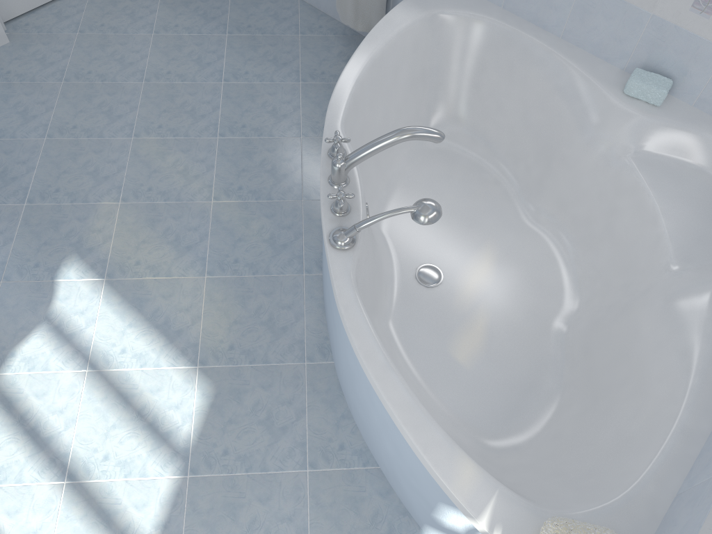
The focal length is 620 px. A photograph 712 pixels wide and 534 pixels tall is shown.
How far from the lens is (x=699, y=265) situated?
1773 mm

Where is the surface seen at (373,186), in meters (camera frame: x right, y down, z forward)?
(0.07, -0.29, 2.26)

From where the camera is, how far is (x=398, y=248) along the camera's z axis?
7.13ft

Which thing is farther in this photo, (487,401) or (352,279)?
(487,401)

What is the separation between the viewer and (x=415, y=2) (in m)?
2.28

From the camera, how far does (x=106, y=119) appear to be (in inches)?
97.9

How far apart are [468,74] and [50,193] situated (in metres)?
1.63

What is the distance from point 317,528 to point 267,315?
0.68 metres

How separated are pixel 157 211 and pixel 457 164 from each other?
1.15 m

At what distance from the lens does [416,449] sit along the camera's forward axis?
1360mm

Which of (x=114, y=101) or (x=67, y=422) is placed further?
(x=114, y=101)

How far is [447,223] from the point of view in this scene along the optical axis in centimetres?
225

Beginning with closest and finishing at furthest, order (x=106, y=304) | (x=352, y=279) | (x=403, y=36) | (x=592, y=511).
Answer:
(x=592, y=511)
(x=352, y=279)
(x=106, y=304)
(x=403, y=36)

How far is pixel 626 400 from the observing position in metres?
1.63

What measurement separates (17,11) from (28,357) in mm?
1783

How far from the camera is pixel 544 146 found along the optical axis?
225cm

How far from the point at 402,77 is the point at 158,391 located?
1401 millimetres

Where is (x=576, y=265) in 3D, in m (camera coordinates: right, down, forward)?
(0.77, 0.00, 2.15)

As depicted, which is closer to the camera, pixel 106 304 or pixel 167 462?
pixel 167 462

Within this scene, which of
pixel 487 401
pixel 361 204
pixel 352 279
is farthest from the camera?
pixel 487 401

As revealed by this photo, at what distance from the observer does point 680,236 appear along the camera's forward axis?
1.84 meters

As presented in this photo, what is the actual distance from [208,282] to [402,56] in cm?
107

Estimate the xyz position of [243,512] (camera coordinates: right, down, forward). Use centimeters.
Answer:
(-31, 67, 168)
